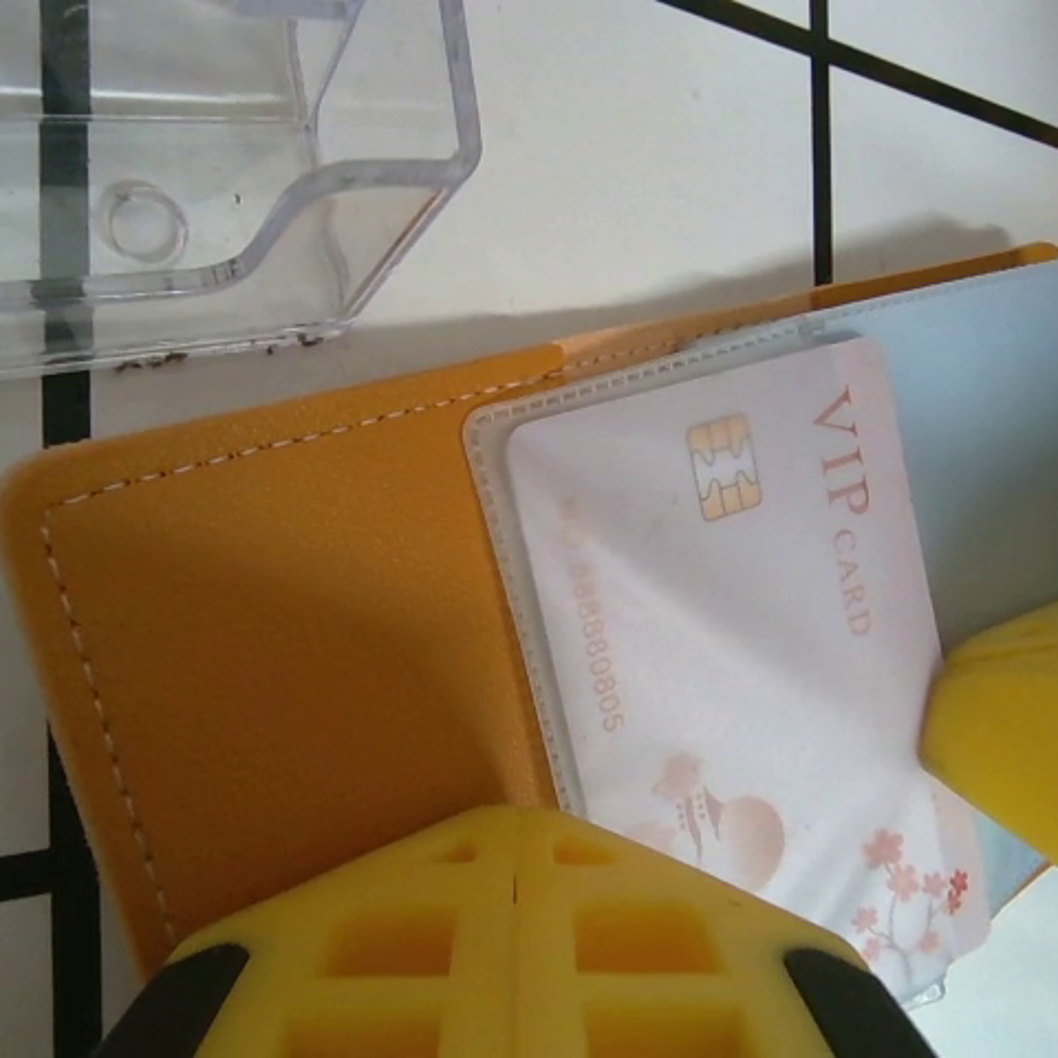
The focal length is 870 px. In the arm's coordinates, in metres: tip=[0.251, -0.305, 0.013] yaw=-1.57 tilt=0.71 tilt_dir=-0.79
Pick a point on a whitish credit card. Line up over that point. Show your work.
Whitish credit card: pixel (750, 640)
Going straight down, the gripper lands at: (487, 835)
Gap right in the picture ≈ 0.028 m
Gap up in the picture ≈ 0.022 m
Picture right, in the arm's axes = (cos(yaw), sin(yaw)) = (cos(-1.57), sin(-1.57)) = (0.001, -1.000)
Picture up, in the arm's axes = (-sin(yaw), cos(yaw)) = (1.000, 0.001)
Move = gap right × picture right + gap up × picture up = 0.028 × (0.001, -1.000) + 0.022 × (1.000, 0.001) = (0.022, -0.028) m
Goal = tip + move = (0.251, -0.305) + (0.022, -0.028) = (0.273, -0.333) m
Length of the move = √(0.022² + (-0.028)²) = 0.036 m
Lined up already (within 0.02 m)? 0.036 ≥ 0.02, so no
